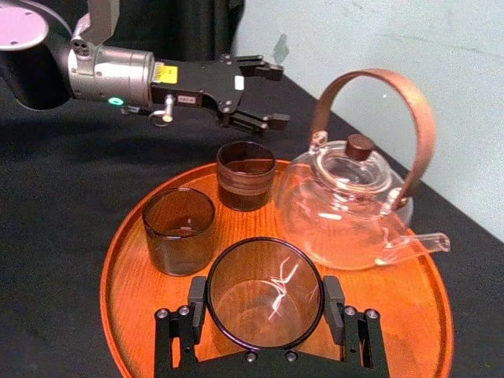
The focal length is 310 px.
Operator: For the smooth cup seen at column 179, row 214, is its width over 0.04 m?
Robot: Yes
